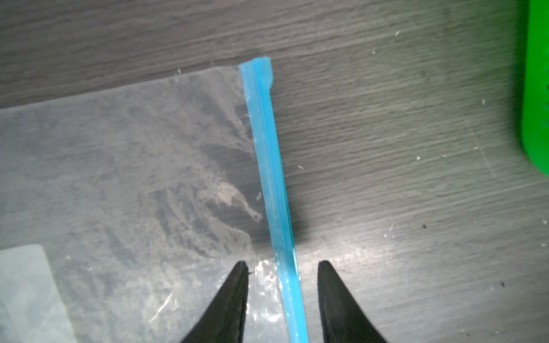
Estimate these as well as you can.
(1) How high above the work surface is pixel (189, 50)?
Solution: around 0.0 centimeters
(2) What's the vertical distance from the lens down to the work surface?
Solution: around 9.7 centimeters
